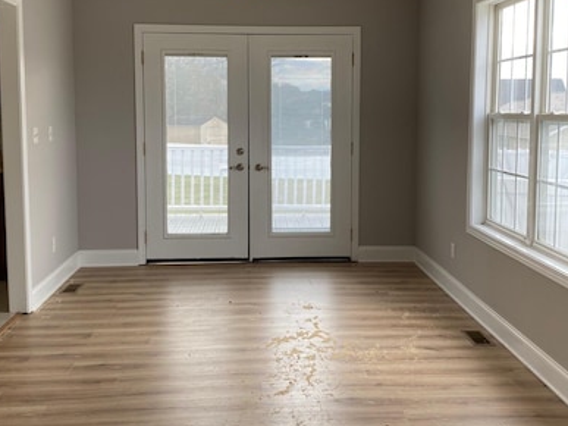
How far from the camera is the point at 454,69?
4.53m

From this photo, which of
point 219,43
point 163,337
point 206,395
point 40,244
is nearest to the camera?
point 206,395

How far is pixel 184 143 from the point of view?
18.1 ft

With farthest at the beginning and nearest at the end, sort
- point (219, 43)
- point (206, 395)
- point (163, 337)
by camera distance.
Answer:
point (219, 43), point (163, 337), point (206, 395)

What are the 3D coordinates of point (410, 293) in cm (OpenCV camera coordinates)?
(99, 62, 477)

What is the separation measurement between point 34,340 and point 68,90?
7.64 ft

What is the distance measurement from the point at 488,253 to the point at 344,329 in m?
1.06

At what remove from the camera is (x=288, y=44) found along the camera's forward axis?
17.9ft

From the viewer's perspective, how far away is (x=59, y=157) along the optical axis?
16.3ft

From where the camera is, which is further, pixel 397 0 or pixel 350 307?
pixel 397 0

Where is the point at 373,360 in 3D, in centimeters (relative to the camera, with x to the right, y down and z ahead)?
(50, 82, 346)

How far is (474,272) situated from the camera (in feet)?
13.9

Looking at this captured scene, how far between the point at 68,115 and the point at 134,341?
2.34 metres

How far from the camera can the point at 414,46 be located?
551cm

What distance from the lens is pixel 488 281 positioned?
3994 mm

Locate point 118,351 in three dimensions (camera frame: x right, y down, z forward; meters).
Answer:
(-0.97, 0.81, 3.62)

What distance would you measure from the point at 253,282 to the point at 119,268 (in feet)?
4.36

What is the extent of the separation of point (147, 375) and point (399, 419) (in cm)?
134

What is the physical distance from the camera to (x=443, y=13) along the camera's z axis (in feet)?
15.6

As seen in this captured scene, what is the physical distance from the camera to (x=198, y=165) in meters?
5.56

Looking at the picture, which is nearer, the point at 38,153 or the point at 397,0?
the point at 38,153

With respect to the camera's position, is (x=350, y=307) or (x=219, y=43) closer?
(x=350, y=307)

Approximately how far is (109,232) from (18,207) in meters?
1.47
